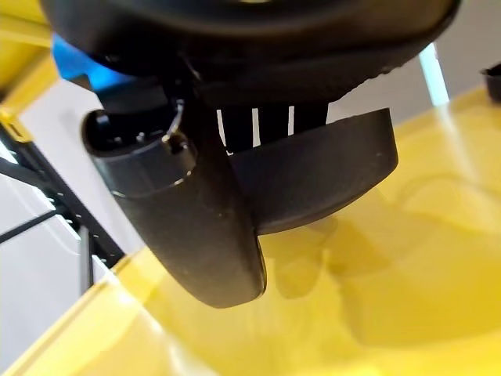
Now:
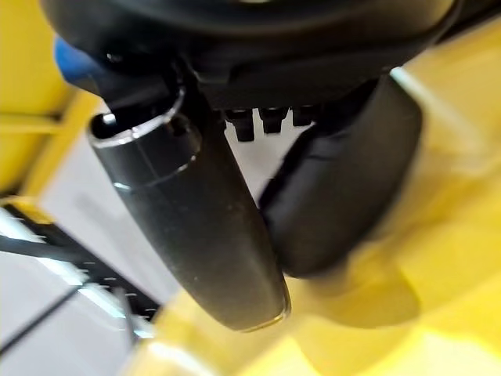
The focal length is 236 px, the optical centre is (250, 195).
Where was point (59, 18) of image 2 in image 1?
on the gripper
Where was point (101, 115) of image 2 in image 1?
on the gripper
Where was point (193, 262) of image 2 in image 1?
on the gripper
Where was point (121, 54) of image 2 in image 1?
on the gripper
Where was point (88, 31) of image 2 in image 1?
on the gripper
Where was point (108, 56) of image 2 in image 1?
on the gripper
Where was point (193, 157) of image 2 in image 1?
on the gripper
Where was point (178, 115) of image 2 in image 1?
on the gripper
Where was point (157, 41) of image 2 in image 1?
on the gripper
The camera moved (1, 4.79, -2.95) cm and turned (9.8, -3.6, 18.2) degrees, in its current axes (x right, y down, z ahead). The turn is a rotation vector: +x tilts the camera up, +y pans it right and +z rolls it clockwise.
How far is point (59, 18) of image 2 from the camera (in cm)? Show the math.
Same point in image 1: it moves with the camera, so can't triangulate
Depth ~ 3.9 cm
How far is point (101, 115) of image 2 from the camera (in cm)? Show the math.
Same point in image 1: it moves with the camera, so can't triangulate
Depth ~ 5.3 cm
